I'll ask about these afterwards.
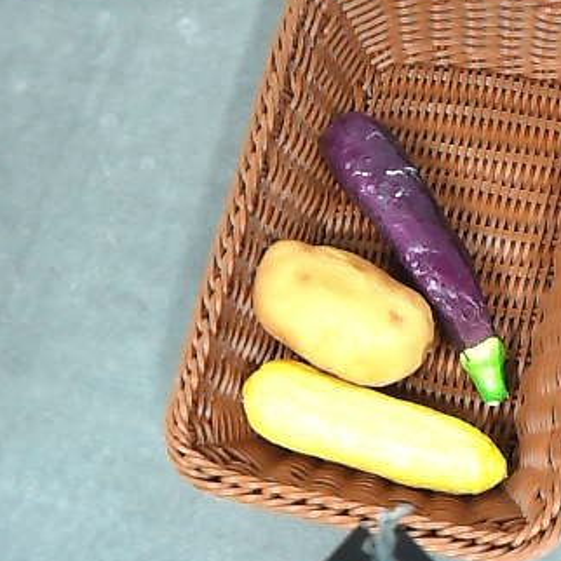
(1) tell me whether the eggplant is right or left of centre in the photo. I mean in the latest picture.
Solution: Right
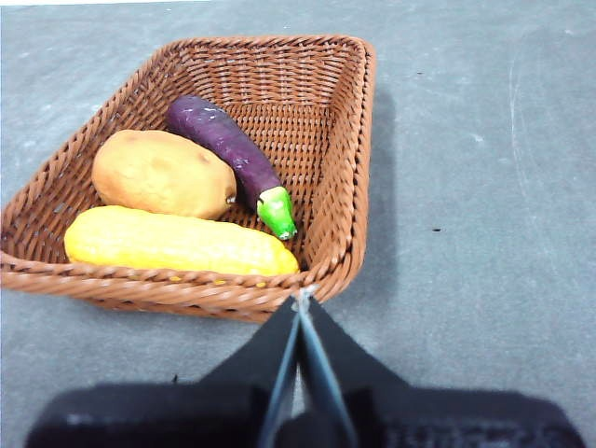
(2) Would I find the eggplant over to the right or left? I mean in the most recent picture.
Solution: Left
